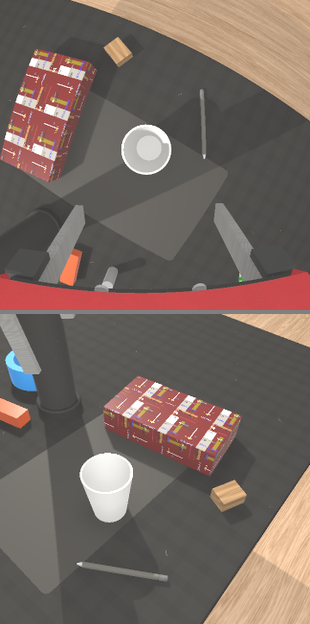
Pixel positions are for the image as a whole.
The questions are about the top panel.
| the block seen at 118,52 from gripper fingertips | 353 mm |
| gripper advance needed to reach the pen | 288 mm |
| depth reading for the cup | 443 mm |
| left-right and up-down from the gripper's centerline to the pen | right: 101 mm, up: 32 mm |
